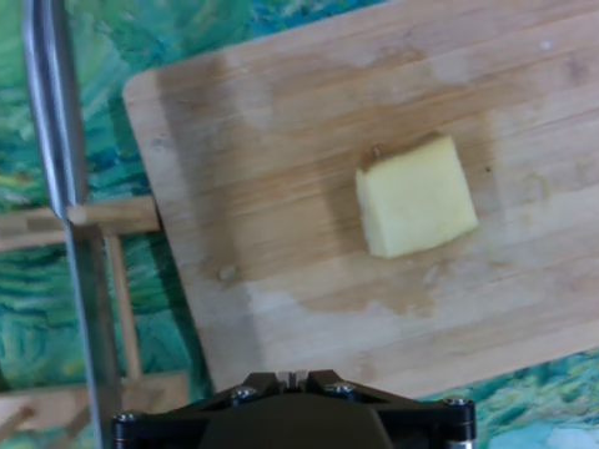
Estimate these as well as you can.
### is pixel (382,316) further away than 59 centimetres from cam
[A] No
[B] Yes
A

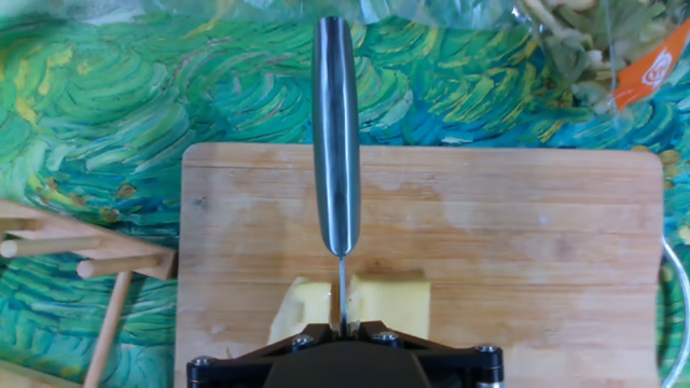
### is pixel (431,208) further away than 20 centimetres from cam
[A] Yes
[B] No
A

